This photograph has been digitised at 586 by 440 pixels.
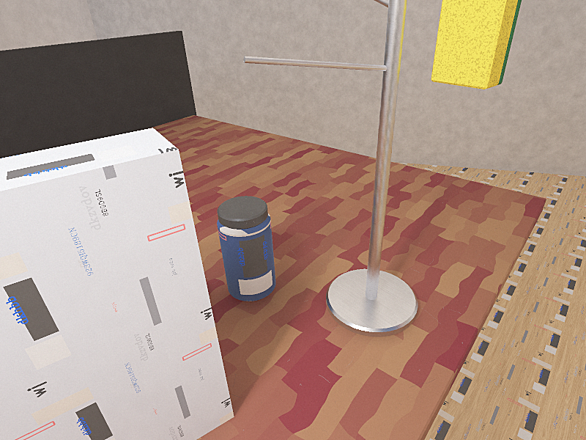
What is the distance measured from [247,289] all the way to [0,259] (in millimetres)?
326

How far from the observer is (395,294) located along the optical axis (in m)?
0.506

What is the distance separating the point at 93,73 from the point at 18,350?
1.060 metres

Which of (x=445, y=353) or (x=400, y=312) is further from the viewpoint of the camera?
(x=400, y=312)

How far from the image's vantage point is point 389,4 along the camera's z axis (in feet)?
1.075

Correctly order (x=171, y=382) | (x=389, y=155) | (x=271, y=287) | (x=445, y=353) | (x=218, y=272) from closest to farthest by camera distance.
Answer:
(x=171, y=382) < (x=389, y=155) < (x=445, y=353) < (x=271, y=287) < (x=218, y=272)

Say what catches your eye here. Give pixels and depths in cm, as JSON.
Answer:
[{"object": "jar", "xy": [247, 247], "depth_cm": 47.1}]

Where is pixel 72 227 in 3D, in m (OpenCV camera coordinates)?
(-0.129, 0.004, 0.218)

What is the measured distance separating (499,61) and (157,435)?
45.4cm

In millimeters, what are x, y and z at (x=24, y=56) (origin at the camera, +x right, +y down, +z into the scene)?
(-674, -411, 940)

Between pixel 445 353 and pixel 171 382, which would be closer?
pixel 171 382

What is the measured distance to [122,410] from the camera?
29.7cm

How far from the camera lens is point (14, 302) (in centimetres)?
21.8

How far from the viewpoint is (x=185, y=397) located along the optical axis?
0.331 meters

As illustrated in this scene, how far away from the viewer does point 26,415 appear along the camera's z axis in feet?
0.826

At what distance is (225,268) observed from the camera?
50.7 centimetres

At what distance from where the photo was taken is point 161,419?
0.325 meters

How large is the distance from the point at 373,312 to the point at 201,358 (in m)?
0.240
